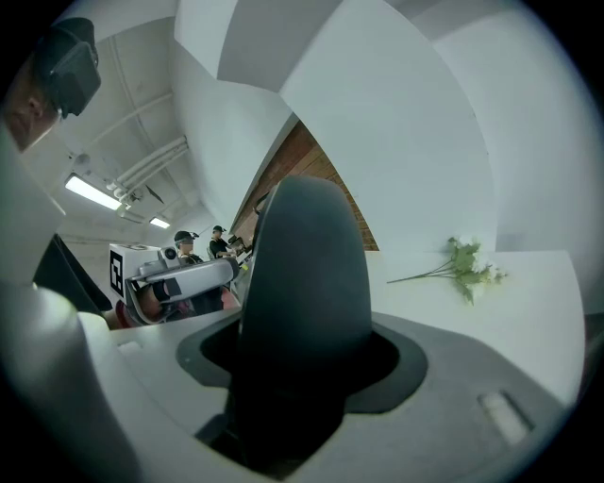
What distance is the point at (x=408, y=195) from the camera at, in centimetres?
31 centimetres
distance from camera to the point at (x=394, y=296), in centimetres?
35 centimetres
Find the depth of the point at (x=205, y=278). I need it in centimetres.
13 centimetres
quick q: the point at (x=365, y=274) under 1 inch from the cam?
no
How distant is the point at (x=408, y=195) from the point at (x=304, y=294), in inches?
15 inches
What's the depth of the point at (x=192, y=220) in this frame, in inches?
144 inches
